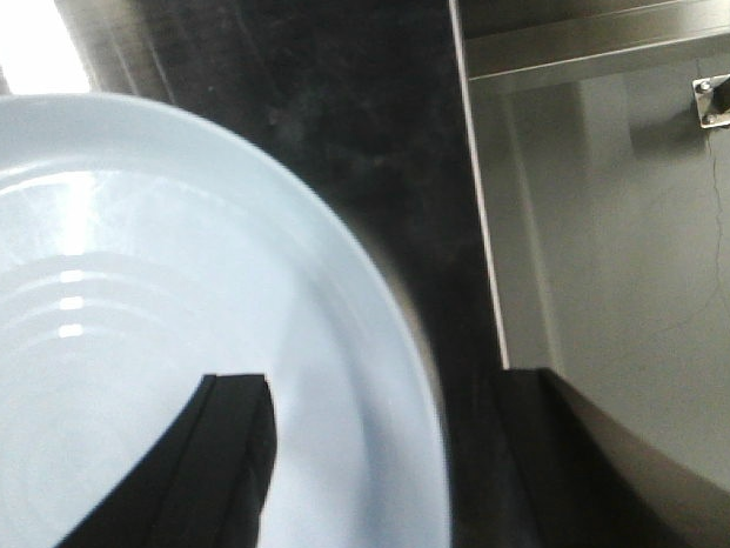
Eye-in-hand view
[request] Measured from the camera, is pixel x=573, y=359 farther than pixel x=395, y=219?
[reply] yes
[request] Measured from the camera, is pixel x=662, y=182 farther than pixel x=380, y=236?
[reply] yes
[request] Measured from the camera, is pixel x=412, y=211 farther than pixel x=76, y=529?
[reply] yes
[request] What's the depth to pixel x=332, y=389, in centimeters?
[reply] 14.1 centimetres
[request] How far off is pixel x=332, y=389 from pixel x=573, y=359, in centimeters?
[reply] 85.5 centimetres
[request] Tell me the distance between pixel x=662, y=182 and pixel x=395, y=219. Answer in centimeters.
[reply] 90.1 centimetres
